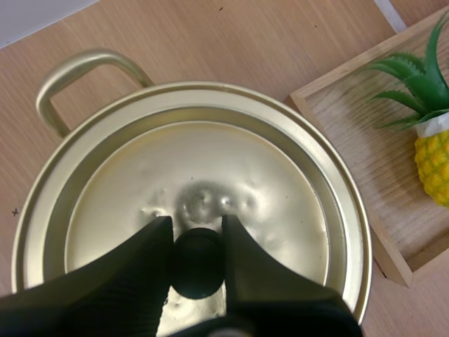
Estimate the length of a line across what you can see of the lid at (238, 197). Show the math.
True span ≈ 16.1 cm
Edge pixels: (37, 179), (362, 208)
Span in pixels = √((362 - 37)² + (208 - 179)²) = 326 px
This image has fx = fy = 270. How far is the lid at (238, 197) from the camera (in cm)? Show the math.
Distance = focal length × true span / span in pixels = 270 × 16.1 / 326 = 13.3 cm
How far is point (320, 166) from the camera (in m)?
0.142
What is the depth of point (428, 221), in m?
0.211
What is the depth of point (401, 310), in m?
0.211
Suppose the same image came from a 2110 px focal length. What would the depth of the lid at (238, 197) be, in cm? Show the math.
Distance = focal length × true span / span in pixels = 2110 × 16.1 / 326 = 104.2 cm
